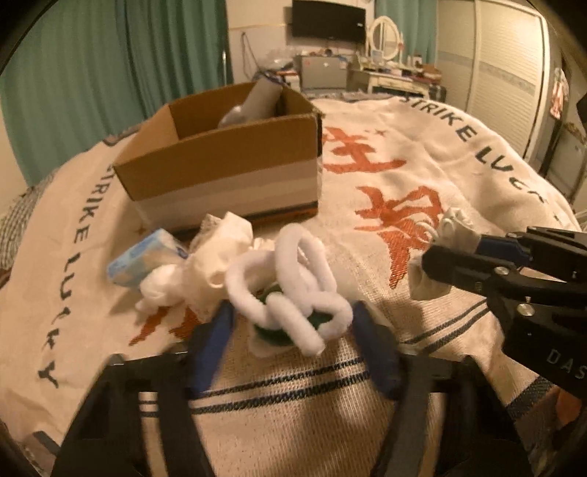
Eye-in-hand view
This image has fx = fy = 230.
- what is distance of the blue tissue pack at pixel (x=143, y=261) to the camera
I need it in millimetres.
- 158 mm, roughly.
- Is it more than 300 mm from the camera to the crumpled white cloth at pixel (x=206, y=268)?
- No.
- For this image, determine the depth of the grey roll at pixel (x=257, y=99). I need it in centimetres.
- 25 cm, roughly.
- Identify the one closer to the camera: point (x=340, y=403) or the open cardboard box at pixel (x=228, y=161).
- Point (x=340, y=403) is the nearer one.
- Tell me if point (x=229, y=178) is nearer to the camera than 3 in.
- No.
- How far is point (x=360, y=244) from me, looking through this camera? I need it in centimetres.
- Approximately 19 cm.
